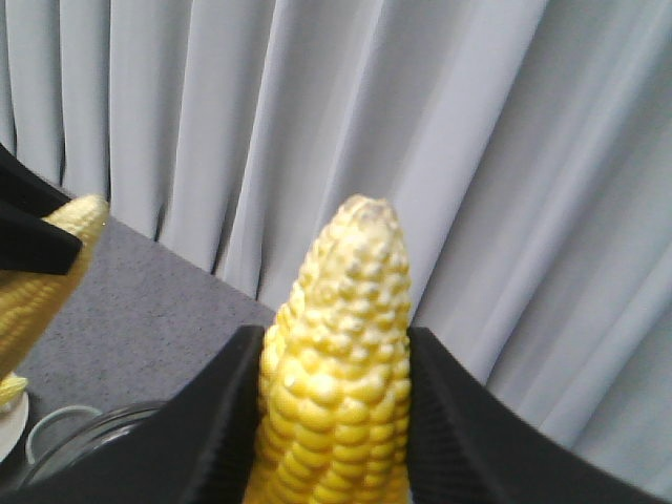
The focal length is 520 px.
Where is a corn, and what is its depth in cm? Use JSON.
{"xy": [334, 383], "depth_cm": 9.7}
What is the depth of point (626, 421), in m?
0.635
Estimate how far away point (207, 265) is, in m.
0.866
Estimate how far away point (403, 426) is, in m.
0.104
